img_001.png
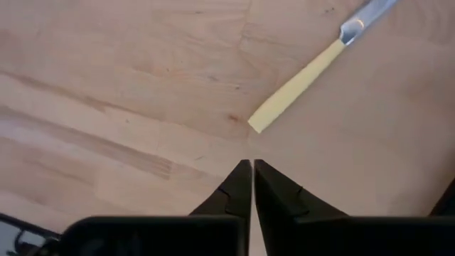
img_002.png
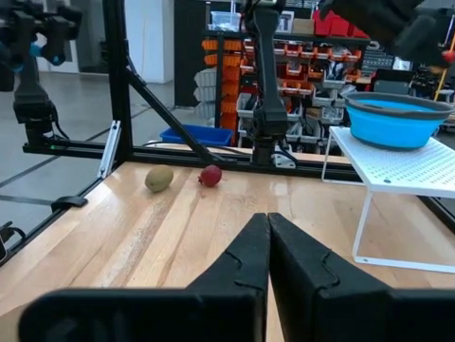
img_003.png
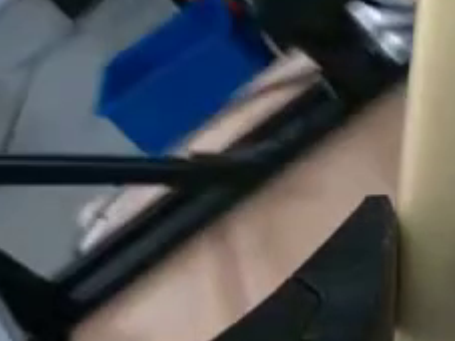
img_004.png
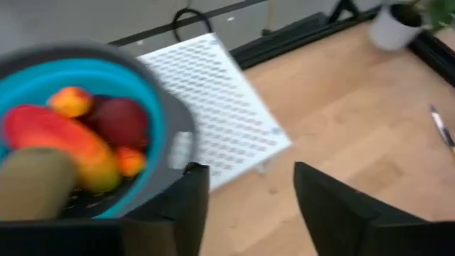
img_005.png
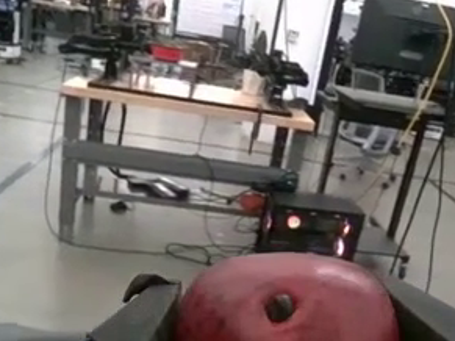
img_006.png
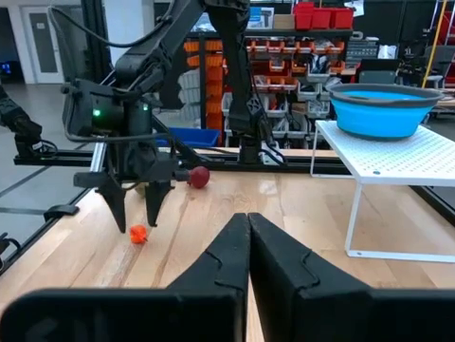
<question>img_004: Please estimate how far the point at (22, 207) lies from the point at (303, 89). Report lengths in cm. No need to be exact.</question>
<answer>The Euclidean distance from the point at (22, 207) to the point at (303, 89) measures 48 centimeters.</answer>
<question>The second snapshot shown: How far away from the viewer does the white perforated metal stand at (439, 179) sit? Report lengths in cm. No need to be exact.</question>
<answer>The picture puts the white perforated metal stand at (439, 179) at a depth of 44 centimeters.</answer>
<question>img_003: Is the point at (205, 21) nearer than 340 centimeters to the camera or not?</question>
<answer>yes</answer>
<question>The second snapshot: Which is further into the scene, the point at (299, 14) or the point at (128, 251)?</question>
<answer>Between the point at (299, 14) and the point at (128, 251), the one lying at greater depth is the point at (299, 14).</answer>
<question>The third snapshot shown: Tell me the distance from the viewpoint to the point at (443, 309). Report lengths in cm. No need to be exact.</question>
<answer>The depth of the point at (443, 309) is 10 centimeters.</answer>
